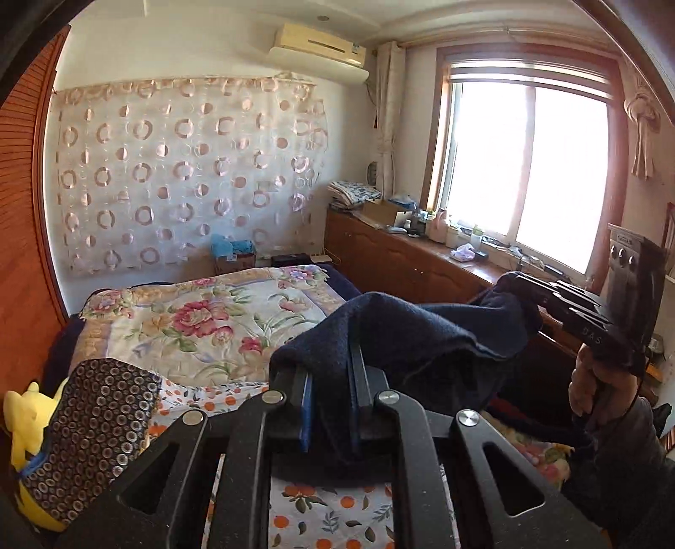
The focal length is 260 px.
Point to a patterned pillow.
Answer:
(93, 427)

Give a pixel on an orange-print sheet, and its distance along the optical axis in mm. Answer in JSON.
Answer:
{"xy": [338, 507], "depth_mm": 267}

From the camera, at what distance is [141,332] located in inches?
34.03

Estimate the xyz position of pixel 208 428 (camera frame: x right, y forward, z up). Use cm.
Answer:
(-3.7, 6.4, -4.4)

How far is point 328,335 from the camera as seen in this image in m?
0.112

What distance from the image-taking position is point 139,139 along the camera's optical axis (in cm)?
122.1

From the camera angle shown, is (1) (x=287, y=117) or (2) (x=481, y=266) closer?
(2) (x=481, y=266)

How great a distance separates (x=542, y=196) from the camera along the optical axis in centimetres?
122.5

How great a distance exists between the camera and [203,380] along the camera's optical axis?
73.9cm

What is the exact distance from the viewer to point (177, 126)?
1.343 metres

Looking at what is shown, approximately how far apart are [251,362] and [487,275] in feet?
4.168

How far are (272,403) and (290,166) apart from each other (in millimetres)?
2129

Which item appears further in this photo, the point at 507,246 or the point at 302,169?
the point at 302,169

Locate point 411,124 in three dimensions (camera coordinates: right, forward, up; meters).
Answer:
(0.672, 1.817, 1.343)

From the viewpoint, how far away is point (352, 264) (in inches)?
84.45

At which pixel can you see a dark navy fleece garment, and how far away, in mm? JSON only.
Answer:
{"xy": [422, 342], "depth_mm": 126}

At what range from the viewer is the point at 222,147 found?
1606 millimetres

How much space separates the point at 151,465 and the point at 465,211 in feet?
6.897

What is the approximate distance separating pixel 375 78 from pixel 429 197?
1232mm

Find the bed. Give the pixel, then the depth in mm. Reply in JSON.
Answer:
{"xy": [203, 321], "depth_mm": 1012}
